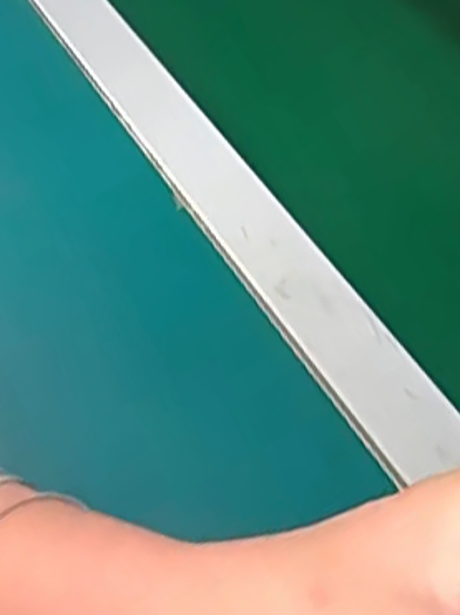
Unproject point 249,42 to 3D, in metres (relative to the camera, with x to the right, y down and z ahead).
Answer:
(0.024, -0.303, 1.035)

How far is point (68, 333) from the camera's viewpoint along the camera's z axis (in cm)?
57.6

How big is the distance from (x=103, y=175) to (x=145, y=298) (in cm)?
8.2

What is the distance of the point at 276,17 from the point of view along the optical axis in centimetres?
101.5

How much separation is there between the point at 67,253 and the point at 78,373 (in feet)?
0.24

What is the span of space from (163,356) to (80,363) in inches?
2.02

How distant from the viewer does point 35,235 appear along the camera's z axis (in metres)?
0.56

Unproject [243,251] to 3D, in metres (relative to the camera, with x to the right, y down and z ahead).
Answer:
(0.006, -0.028, 0.458)

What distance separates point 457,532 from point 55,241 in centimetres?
36.6

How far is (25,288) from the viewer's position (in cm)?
56.7

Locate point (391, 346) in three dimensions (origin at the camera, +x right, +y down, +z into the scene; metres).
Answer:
(0.074, 0.017, 0.440)

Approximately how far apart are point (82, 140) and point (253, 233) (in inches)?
5.75

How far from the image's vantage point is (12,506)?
0.952ft

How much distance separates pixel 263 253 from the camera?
45.5 cm

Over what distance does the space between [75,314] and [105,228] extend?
0.06 metres

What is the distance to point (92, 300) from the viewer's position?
578mm

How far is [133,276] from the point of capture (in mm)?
575

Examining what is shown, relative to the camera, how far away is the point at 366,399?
0.44 meters
